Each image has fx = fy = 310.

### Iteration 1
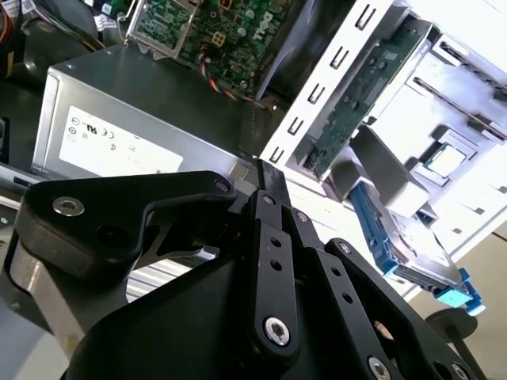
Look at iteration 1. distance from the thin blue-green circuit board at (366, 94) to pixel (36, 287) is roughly 28.8 centimetres
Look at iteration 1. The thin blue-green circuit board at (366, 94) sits 28.7 centimetres from the camera.

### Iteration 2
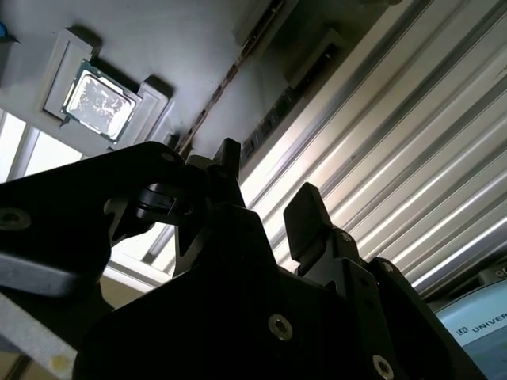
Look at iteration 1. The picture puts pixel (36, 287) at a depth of 7.0 centimetres.
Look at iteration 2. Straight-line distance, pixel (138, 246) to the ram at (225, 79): 16.1 centimetres.

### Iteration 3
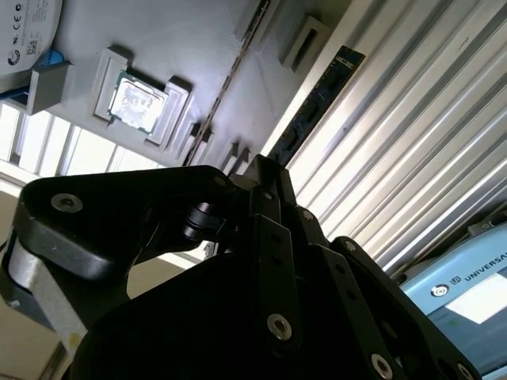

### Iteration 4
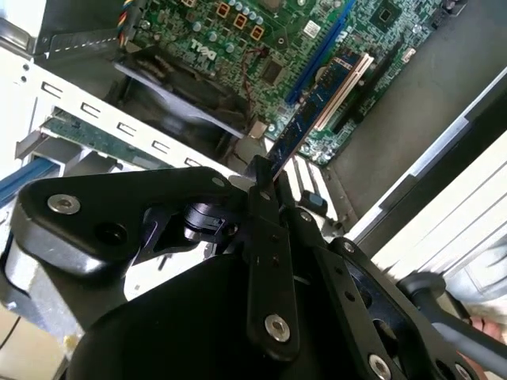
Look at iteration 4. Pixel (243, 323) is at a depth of 6.5 centimetres.
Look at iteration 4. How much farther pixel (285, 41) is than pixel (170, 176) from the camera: 20.5 centimetres.
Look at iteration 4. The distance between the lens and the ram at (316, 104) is 14.7 centimetres.
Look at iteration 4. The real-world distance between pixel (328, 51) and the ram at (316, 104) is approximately 19.4 centimetres.
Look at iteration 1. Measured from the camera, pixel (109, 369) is 4.9 centimetres away.
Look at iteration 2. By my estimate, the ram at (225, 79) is 18.9 centimetres from the camera.
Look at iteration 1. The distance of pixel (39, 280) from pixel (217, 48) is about 29.0 centimetres.
